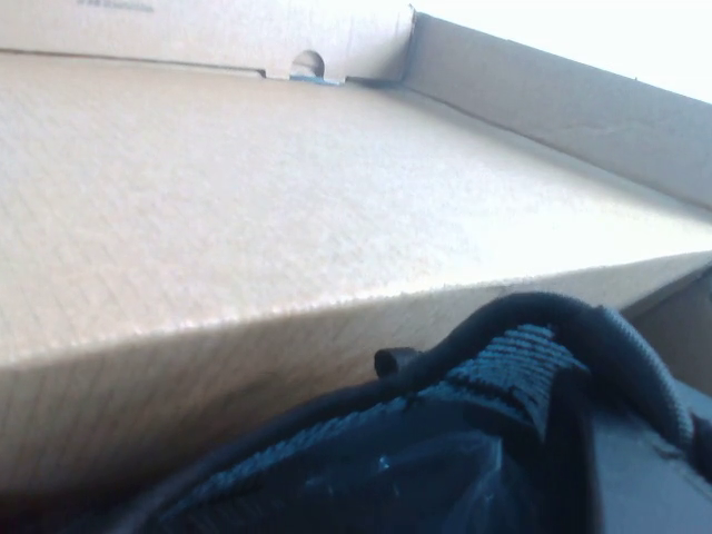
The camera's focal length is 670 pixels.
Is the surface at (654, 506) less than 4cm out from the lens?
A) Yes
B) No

B) No

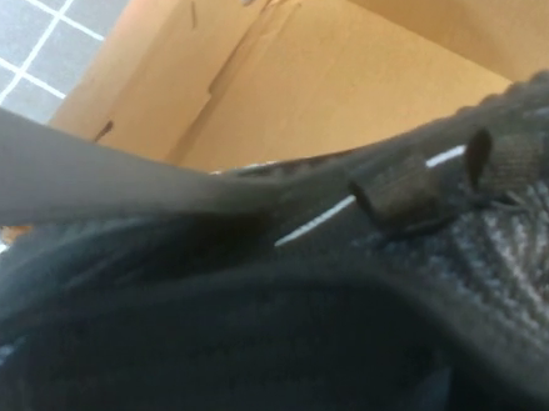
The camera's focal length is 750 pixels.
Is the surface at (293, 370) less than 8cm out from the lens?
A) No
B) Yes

A) No

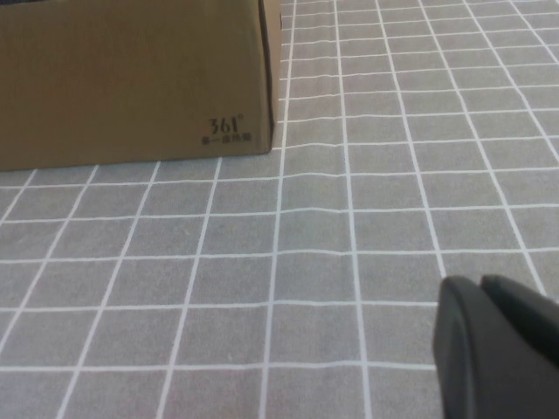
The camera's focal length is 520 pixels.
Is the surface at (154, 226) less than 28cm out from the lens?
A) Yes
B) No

B) No

